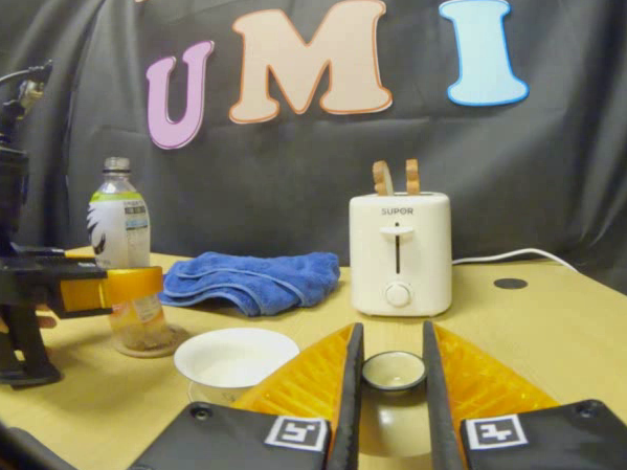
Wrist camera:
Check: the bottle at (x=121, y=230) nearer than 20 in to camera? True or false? true
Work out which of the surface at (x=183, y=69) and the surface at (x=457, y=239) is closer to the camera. the surface at (x=457, y=239)
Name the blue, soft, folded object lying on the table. It is a blue towel or cloth.
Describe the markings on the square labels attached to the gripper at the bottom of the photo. Black and white square marker patterns
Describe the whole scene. A gripper with orange, dark-edged fingers holds a cup above a light wooden table, with a second gripper at the left. On the table are a white bowl, a bottle, a folded blue cloth and a cream toaster with bread in it. Behind them hangs a dark curtain decorated with large colourful letters.
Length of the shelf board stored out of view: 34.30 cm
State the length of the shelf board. The shelf board is 34.30 cm long.
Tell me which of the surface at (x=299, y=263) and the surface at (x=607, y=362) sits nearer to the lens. the surface at (x=607, y=362)
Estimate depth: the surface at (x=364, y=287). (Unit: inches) 17.5 in
